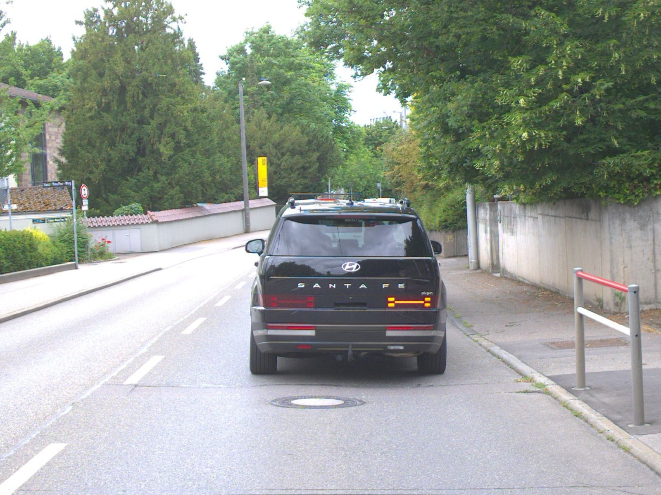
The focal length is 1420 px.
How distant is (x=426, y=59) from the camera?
76.4 ft

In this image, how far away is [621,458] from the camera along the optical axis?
30.1 ft

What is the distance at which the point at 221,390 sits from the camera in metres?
13.0

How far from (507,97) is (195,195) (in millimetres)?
54738

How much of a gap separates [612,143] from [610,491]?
11149 mm

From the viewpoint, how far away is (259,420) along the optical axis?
10877 mm

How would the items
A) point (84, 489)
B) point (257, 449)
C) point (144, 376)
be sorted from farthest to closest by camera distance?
1. point (144, 376)
2. point (257, 449)
3. point (84, 489)

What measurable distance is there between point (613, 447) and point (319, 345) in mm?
3651

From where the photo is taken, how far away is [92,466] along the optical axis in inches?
352

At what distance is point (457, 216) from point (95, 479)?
114 ft

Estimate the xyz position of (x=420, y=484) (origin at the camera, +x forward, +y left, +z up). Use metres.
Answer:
(8.30, -0.53, -1.38)

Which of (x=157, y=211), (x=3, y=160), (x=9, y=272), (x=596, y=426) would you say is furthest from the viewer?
(x=157, y=211)

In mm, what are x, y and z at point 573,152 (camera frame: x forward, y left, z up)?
(18444, -3161, 1225)

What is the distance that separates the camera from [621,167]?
18593 millimetres

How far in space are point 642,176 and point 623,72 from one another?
1.41 metres

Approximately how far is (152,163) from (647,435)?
6549 centimetres

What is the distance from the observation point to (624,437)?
9814mm

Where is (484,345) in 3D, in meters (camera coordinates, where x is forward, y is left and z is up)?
(17.41, -1.89, -1.20)

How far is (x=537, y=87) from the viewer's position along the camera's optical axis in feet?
60.7

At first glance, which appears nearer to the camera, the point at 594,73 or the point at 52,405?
the point at 52,405

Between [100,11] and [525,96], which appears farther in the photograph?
[100,11]

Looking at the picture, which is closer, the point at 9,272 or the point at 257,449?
the point at 257,449

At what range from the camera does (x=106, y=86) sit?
238 feet
